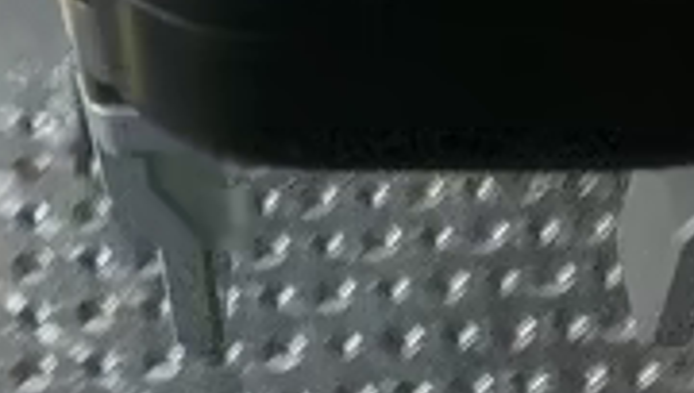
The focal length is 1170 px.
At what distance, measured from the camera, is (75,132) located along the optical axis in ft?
0.987

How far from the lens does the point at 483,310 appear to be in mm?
285

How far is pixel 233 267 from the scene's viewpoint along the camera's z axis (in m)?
0.283

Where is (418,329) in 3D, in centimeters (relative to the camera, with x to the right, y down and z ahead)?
(1.7, 3.2, 28.0)

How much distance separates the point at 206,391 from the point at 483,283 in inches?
2.93

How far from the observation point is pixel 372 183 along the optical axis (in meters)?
0.303

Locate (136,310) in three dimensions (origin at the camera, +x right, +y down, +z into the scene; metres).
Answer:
(-0.049, 0.027, 0.273)

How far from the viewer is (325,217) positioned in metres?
0.295

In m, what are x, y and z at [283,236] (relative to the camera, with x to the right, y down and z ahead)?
(-0.016, 0.010, 0.290)

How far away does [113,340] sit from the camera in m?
0.268

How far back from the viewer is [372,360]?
27.3 cm

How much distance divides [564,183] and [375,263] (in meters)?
0.059

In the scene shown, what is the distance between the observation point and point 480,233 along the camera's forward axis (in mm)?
298

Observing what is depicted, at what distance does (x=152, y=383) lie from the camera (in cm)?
26.2

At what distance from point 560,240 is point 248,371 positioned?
0.293 ft
